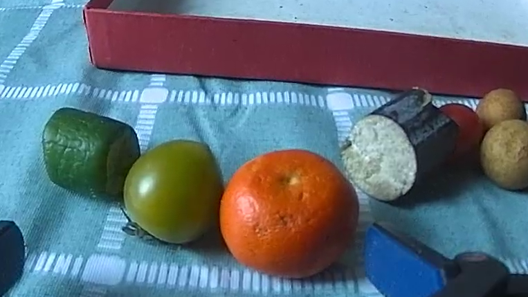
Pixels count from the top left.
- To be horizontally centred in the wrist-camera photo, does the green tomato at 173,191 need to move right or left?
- right
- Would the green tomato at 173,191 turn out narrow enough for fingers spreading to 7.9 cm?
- yes
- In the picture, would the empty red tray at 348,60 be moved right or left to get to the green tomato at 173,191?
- left
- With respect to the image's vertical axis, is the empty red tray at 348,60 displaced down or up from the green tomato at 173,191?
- up
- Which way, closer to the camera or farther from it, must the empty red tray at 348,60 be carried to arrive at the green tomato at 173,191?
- closer
